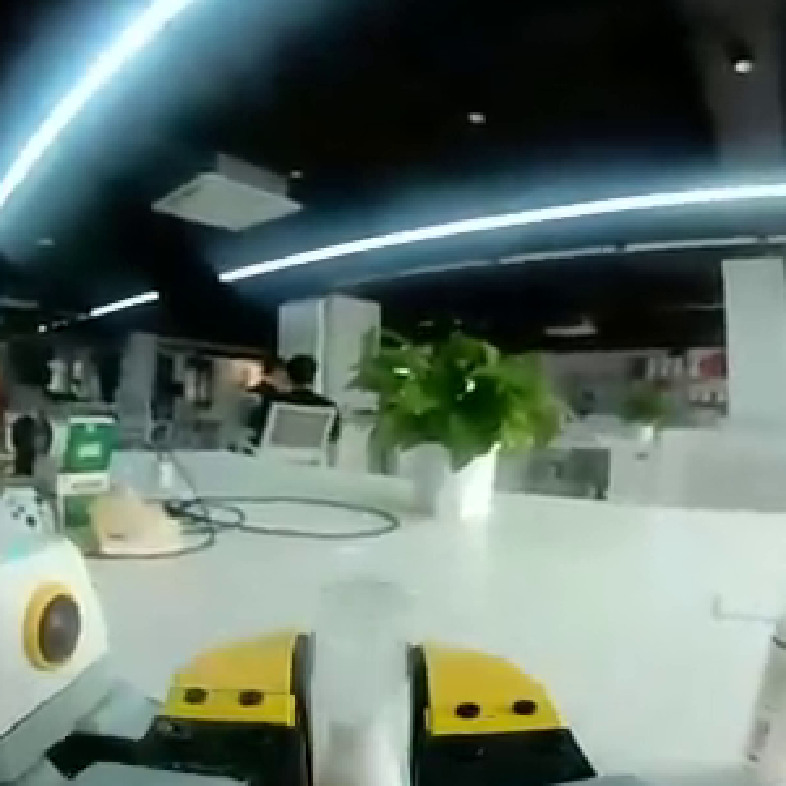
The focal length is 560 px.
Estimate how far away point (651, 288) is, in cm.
480.9
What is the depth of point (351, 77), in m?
2.654
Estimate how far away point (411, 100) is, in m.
2.822
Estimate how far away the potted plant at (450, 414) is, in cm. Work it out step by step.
Real span ≈ 27.4 cm
Opposite edges: (395, 449), (537, 361)
Apparent span = √((537 − 395)² + (449 − 361)²) = 167 px
Depth = focal length × real span ÷ apparent span = 560 × 27.4 ÷ 167 = 91.9 cm
